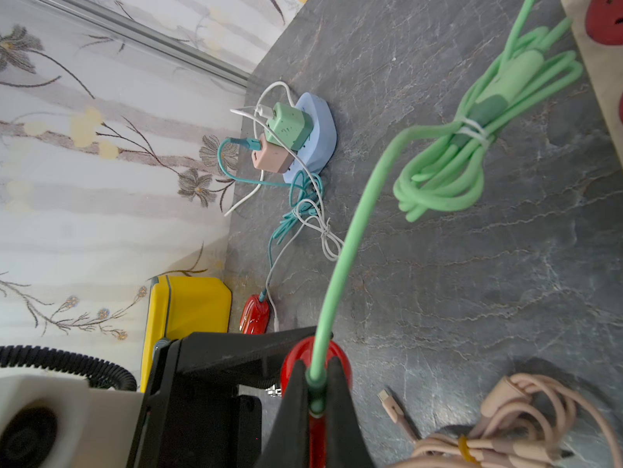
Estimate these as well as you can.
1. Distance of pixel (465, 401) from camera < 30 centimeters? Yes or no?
yes
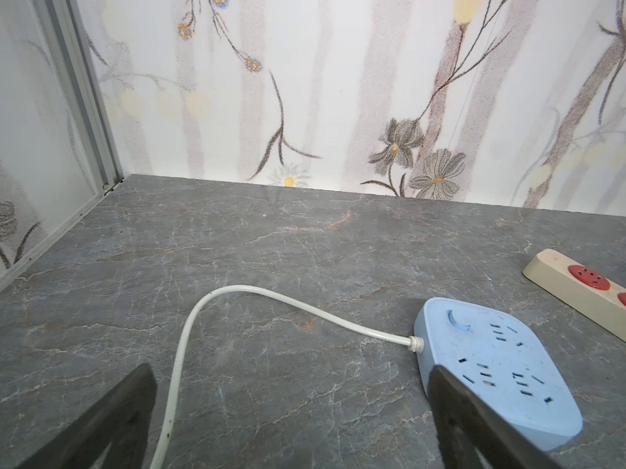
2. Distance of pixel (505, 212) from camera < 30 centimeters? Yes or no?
no
